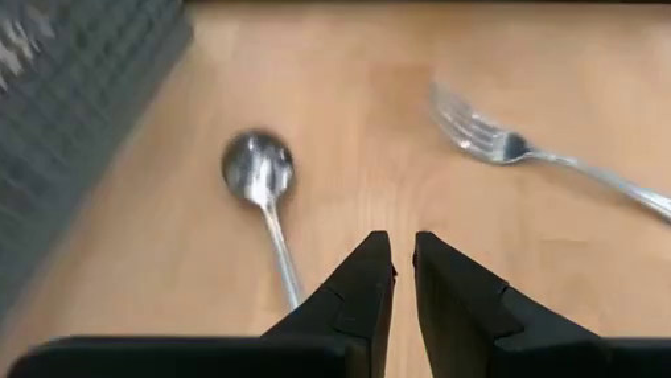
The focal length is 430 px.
The spot at pixel (192,169) appears at a camera distance of twenty-five centimetres.
From the viewpoint of this photo, the spoon @ (264,192) is twenty-four centimetres away.
The camera sees the fork @ (577,171) at a depth of twenty-three centimetres.
The distance from the camera to the spot at pixel (153,119) is twenty-eight centimetres.
The distance separating the spoon @ (264,192) and the spot at pixel (609,305) is roughly eighteen centimetres.
